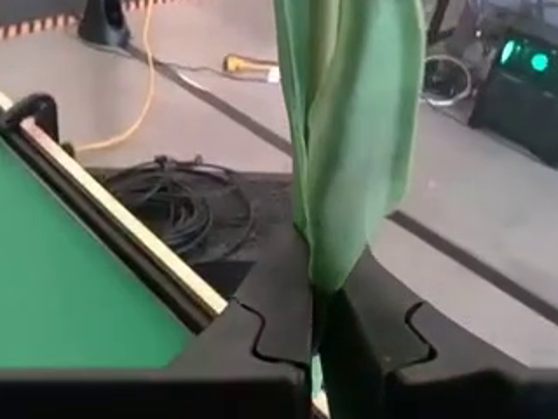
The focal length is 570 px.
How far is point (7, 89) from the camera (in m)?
2.319
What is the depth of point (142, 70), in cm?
262.2
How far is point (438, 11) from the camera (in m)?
3.106
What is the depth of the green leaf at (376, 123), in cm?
9.1
